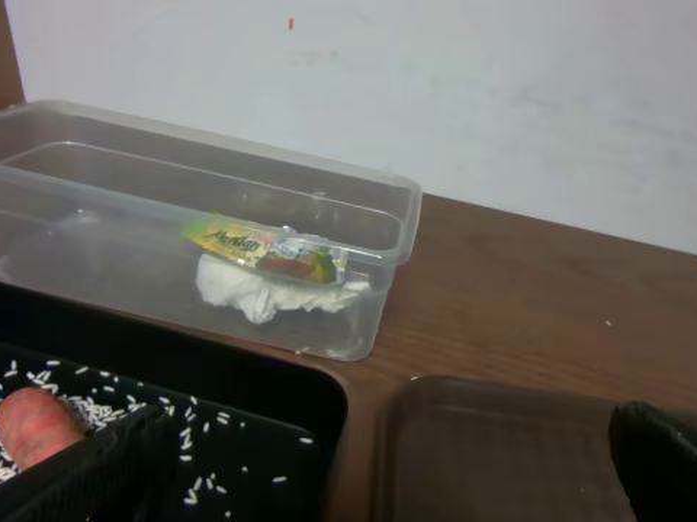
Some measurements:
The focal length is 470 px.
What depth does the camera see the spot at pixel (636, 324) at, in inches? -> ~16.6 in
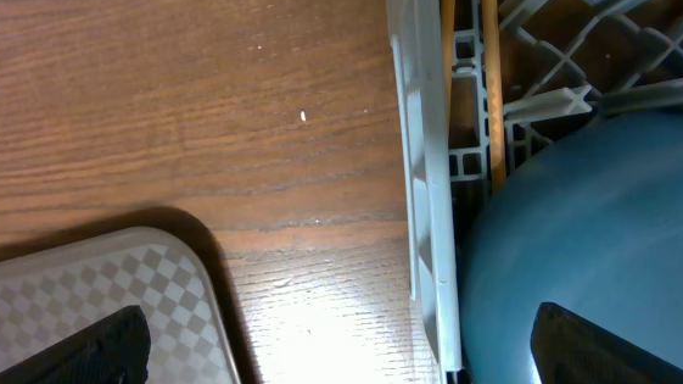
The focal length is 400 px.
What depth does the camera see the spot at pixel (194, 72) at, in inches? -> ~10.3 in
